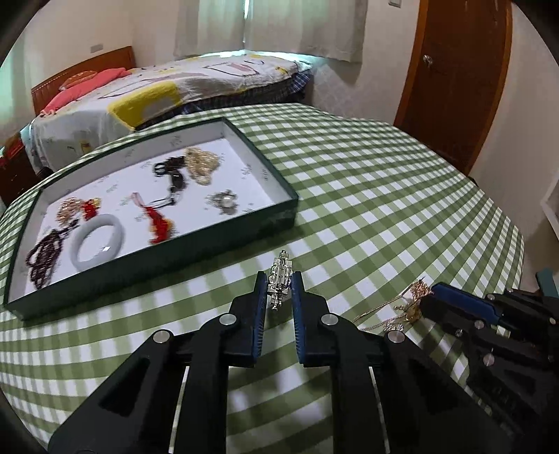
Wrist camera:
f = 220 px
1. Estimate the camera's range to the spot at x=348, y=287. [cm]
15.5
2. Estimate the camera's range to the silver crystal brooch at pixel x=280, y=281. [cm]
12.9
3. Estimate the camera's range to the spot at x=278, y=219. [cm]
17.5
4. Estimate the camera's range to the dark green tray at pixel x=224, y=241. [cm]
16.0
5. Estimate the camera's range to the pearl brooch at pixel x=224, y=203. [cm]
19.2
